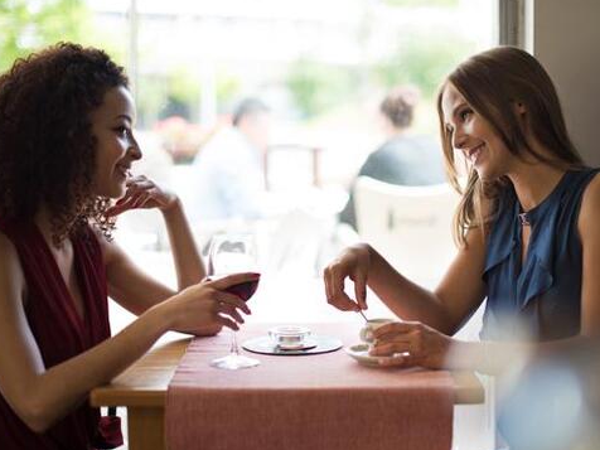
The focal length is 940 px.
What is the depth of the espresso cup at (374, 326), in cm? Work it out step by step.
Opposite edges: (388, 318), (364, 344)
True size ≈ 6.6 cm
Size in pixels = √((388 - 364)² + (344 - 318)²) = 35 px
Depth = focal length · true size / size in pixels = 940 · 6.6 / 35 = 177.3 cm
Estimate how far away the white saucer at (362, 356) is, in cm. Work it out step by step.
Opposite edges: (346, 347), (377, 365)
True size ≈ 6.6 cm
Size in pixels = √((377 - 346)² + (365 - 347)²) = 36 px
Depth = focal length · true size / size in pixels = 940 · 6.6 / 36 = 172.3 cm
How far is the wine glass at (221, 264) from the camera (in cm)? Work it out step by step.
Opposite edges: (230, 233), (234, 369)
True size ≈ 25.6 cm
Size in pixels = √((234 - 230)² + (369 - 233)²) = 136 px
Depth = focal length · true size / size in pixels = 940 · 25.6 / 136 = 176.9 cm
